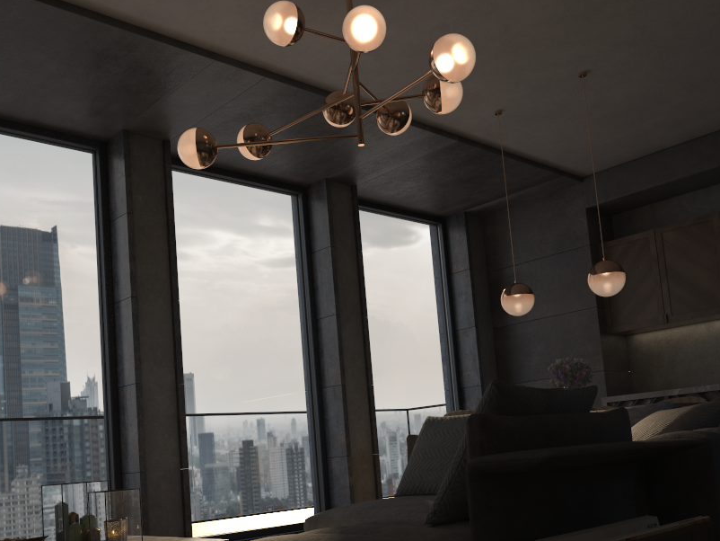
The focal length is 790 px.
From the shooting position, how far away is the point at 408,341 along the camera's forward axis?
25.5 ft

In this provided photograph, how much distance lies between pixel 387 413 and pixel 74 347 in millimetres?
3081

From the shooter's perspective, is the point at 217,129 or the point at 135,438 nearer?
the point at 135,438

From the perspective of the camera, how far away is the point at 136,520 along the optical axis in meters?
2.97

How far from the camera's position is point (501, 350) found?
8.20 m

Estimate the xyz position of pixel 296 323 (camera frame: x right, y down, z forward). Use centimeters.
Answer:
(-55, 45, 682)

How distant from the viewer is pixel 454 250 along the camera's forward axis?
330 inches

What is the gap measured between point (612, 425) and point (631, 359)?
5.58 metres

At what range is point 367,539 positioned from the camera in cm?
201

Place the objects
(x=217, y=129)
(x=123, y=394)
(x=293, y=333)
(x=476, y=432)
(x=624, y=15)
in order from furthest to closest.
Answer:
(x=293, y=333)
(x=217, y=129)
(x=123, y=394)
(x=624, y=15)
(x=476, y=432)

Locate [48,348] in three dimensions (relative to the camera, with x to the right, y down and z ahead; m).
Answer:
(-2.09, 0.52, 5.24)

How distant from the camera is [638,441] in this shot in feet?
7.18

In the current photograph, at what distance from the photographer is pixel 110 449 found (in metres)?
5.35

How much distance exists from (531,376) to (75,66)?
16.8 feet

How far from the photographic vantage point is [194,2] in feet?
14.4

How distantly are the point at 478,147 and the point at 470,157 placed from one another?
210 mm

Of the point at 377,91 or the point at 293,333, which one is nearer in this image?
the point at 377,91

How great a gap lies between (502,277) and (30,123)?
4.79 metres

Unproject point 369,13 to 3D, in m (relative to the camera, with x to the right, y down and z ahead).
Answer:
(0.04, -1.07, 3.52)

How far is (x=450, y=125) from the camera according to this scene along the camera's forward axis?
20.7ft

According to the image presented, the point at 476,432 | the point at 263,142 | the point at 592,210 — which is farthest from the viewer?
the point at 592,210

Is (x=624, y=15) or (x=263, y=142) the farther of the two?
(x=624, y=15)

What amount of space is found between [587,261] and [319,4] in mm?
4119
